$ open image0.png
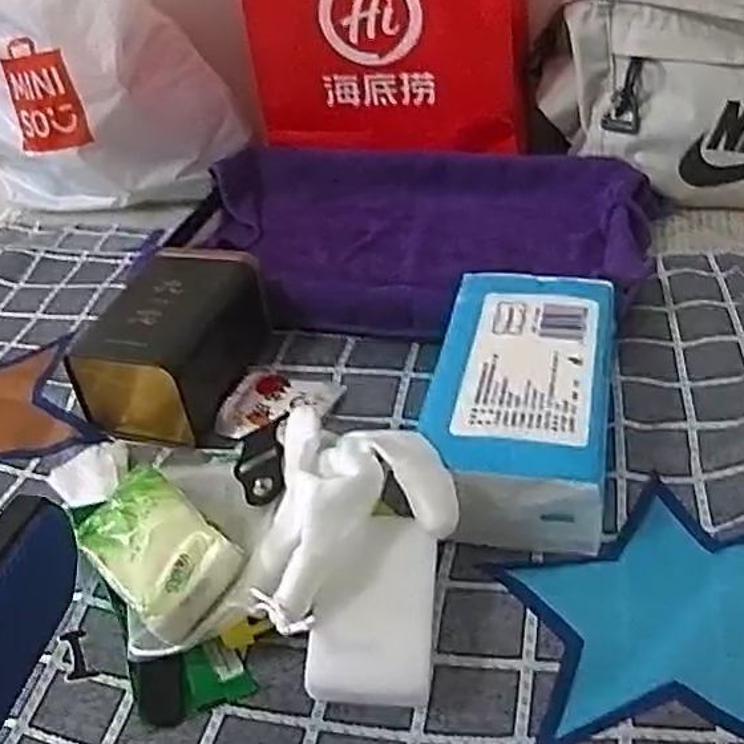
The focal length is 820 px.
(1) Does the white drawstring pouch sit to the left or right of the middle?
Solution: Left
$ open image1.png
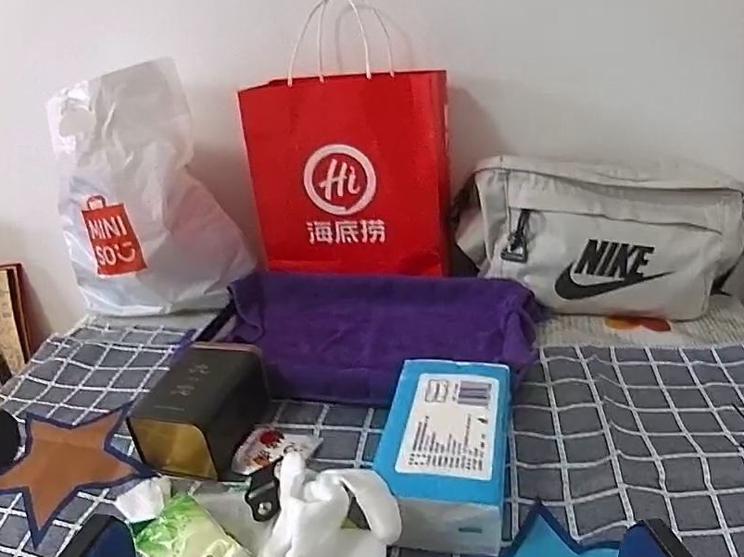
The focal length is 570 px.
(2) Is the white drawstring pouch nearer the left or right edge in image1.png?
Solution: Left
